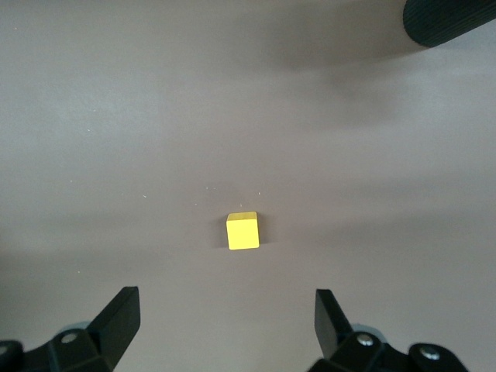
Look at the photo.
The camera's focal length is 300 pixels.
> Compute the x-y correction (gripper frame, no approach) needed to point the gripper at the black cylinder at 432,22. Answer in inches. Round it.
You'd move 10in right and 10in up.
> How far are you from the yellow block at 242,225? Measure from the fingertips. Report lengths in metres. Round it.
The gap is 0.32m.
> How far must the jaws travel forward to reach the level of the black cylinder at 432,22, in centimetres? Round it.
26cm ahead.
